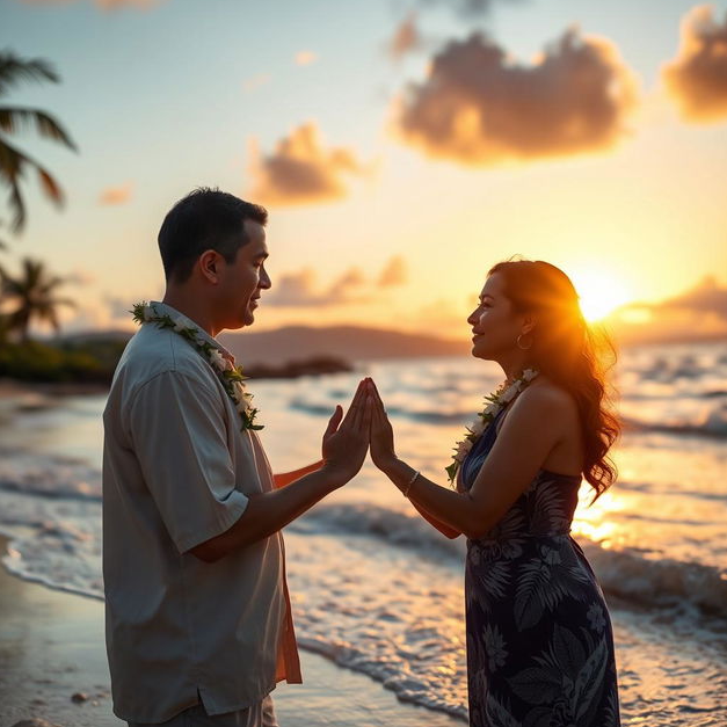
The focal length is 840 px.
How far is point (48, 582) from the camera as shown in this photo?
7.53 m

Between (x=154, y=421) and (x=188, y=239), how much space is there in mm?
606

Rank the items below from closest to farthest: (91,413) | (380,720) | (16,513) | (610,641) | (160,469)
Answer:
(160,469) < (610,641) < (380,720) < (16,513) < (91,413)

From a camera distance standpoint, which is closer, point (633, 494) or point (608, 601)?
point (608, 601)

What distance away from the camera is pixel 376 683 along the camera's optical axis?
5.45 m

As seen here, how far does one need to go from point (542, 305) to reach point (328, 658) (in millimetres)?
3683

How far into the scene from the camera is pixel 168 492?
7.42ft

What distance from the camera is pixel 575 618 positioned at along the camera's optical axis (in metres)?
2.90

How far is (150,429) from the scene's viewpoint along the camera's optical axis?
2.27 meters

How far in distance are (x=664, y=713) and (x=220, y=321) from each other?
3.96 metres

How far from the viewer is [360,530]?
10650mm

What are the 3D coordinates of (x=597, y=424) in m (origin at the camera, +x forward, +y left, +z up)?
(3.06, -0.86, -0.23)

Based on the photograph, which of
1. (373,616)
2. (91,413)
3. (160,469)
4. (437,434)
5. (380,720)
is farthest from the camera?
(91,413)

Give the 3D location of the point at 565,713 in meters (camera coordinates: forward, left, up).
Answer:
(2.86, -0.69, -1.20)

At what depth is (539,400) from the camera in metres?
2.99

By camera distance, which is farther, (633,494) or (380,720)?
(633,494)

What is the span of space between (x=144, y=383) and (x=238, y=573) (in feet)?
2.01

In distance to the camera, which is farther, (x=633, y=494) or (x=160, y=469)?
(x=633, y=494)

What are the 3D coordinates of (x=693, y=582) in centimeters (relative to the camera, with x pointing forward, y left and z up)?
(760, -301, -200)

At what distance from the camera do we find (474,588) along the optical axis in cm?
312

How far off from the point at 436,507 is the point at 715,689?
11.4 ft

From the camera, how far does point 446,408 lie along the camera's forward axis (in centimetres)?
3350

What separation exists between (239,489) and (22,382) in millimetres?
54541
